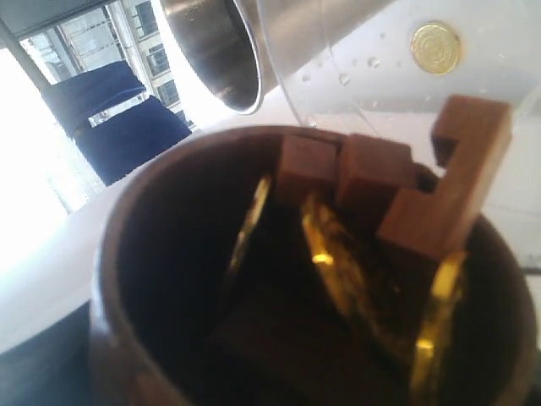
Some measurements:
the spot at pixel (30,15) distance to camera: 175.2 centimetres
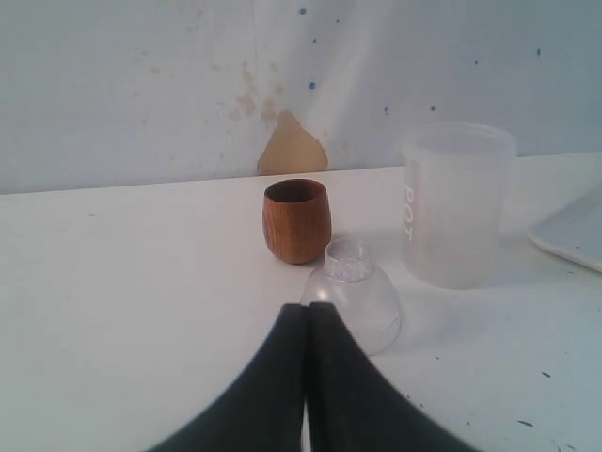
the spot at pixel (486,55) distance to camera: 70.2 centimetres
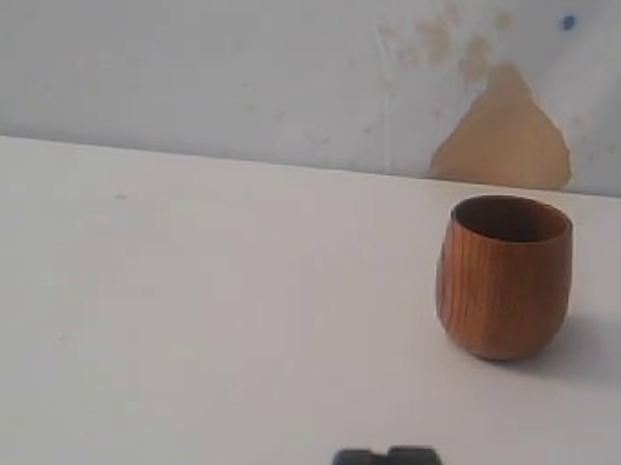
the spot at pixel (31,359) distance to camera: 46.5 centimetres
